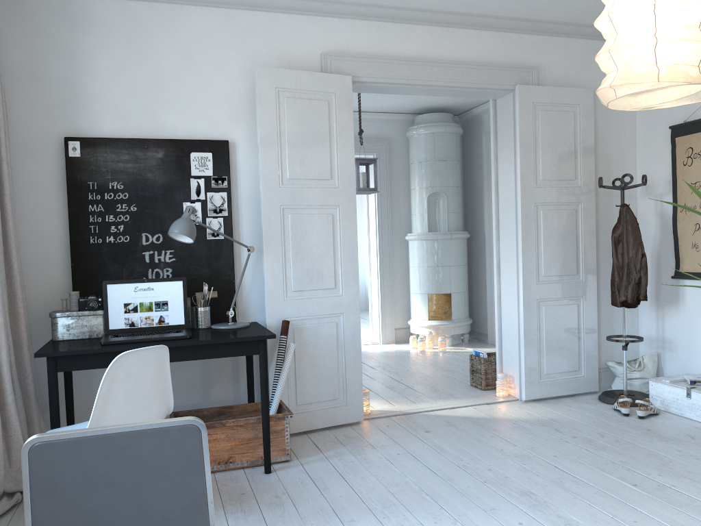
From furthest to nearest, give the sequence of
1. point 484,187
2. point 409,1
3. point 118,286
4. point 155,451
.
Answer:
point 484,187 → point 409,1 → point 118,286 → point 155,451

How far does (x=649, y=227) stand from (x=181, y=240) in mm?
3581

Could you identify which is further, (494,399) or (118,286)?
(494,399)

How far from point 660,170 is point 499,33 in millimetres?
1622

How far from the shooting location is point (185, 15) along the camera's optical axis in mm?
3778

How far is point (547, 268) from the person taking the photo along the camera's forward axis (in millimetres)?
4551

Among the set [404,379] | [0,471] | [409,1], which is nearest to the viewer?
[0,471]

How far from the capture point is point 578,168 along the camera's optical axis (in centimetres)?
462

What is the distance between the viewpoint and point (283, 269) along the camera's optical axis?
3.86 metres

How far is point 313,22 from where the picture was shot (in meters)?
4.03

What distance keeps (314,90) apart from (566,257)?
2257 mm

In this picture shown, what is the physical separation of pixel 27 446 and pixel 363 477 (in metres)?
2.06

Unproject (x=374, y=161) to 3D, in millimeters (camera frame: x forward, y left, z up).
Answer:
(5628, -219, 1040)

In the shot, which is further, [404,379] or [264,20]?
[404,379]

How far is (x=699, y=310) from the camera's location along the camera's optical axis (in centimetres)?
438

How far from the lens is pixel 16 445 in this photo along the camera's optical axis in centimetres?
297

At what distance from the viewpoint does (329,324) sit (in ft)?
13.2

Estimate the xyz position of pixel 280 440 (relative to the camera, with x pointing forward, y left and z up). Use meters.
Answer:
(3.43, 0.40, -0.94)

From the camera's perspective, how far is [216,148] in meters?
3.81

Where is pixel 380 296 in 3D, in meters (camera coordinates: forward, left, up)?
(7.43, -0.36, -0.27)

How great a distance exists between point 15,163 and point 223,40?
145cm

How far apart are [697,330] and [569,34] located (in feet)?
7.86
